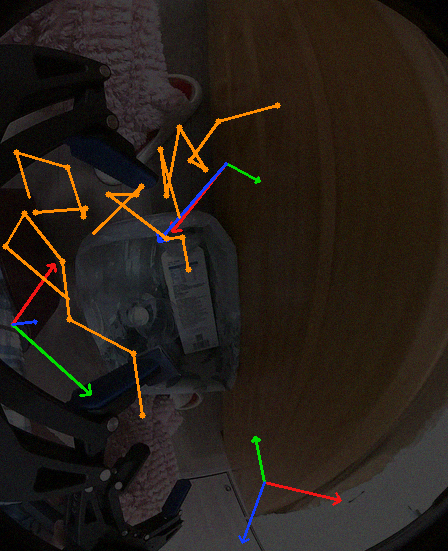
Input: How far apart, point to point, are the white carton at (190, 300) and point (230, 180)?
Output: approx 7.9 in
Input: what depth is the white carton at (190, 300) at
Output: Close to 13.8 in.
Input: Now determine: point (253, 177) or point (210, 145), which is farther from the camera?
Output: Point (210, 145) sits farther back.
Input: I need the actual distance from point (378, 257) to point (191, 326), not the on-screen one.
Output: Approximately 12.9 in.
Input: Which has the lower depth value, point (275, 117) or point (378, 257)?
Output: That's point (378, 257).
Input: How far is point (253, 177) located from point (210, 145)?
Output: Just about 9.5 in.
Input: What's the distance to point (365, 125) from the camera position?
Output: That's 2.5 in.
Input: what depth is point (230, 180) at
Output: Looks like 9.9 in.
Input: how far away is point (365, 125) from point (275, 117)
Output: Best guess: 3.5 in.
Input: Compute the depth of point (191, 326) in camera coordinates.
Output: 14.4 in or so.
